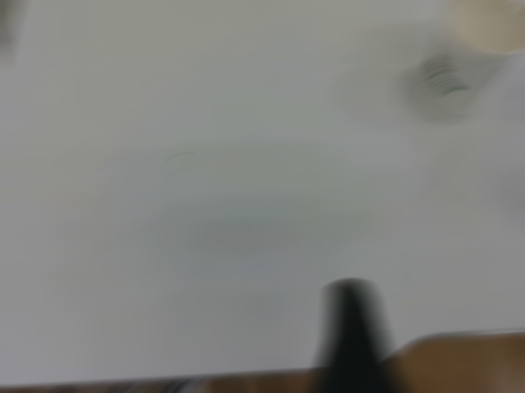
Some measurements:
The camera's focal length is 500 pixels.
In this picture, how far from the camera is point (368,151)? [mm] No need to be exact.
560 millimeters.
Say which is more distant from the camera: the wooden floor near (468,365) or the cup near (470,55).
The wooden floor.
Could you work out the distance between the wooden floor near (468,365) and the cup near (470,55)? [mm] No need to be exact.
1123 millimeters.
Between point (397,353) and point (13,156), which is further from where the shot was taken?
Point (13,156).
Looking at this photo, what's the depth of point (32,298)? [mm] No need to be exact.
491 millimeters.
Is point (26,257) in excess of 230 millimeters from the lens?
Yes.
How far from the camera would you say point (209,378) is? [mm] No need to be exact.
462 millimeters.
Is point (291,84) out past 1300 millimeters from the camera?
No.
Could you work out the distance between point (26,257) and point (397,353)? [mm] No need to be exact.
374 millimeters.
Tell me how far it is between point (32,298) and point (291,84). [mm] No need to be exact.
366 millimeters.
